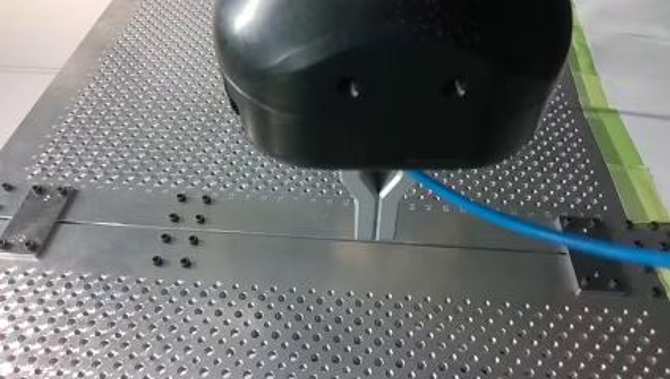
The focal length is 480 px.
dist the worktop at (198, 315) to point (340, 240) (cm) = 17
point (13, 234) distance from point (640, 116) (cm) = 83
deeper object, point (13, 234) vs point (136, 101) = point (136, 101)
foreground pick, point (340, 240) vs point (640, 116) = point (340, 240)
the worktop at (198, 315) z distance from camera (cm) = 48
extra camera distance point (15, 155) compared to point (65, 322) (cm) = 15
point (455, 262) range from camera (cm) = 52
